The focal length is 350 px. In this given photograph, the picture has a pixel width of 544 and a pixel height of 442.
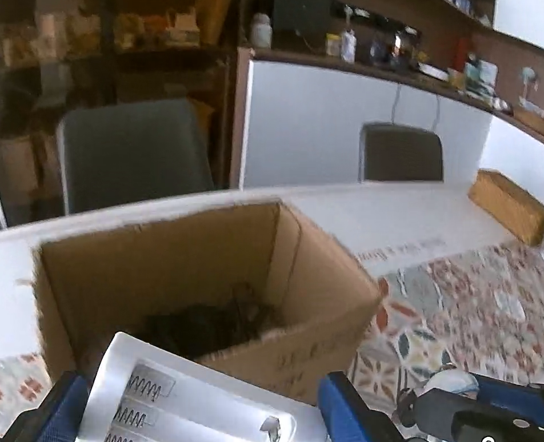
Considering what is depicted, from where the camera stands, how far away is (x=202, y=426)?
9.6cm

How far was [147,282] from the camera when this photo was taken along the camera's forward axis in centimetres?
30.4

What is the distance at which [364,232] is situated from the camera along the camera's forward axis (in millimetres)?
630

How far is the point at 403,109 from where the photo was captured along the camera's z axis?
53.62 inches

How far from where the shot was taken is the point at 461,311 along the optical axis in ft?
1.598

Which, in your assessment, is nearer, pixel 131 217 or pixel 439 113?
pixel 131 217

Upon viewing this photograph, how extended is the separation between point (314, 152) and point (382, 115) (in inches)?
13.60

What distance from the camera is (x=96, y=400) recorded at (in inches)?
3.34

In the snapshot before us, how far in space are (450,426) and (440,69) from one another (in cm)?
195.6

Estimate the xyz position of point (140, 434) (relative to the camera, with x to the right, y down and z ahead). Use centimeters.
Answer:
(-4.0, 6.8, 9.1)

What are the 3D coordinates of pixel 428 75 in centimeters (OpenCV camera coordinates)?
(84.6, -78.5, 161.1)

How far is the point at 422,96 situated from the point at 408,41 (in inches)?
12.89

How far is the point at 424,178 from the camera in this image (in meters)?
0.977

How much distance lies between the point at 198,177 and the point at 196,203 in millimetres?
324

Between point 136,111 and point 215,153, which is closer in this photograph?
point 136,111

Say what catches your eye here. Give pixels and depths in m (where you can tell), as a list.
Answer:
- white battery holder [200,422]: 0.097 m
- wicker basket [508,207]
- open cardboard box [195,259]: 0.322 m

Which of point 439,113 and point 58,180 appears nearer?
point 58,180

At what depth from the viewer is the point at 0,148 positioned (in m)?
0.872
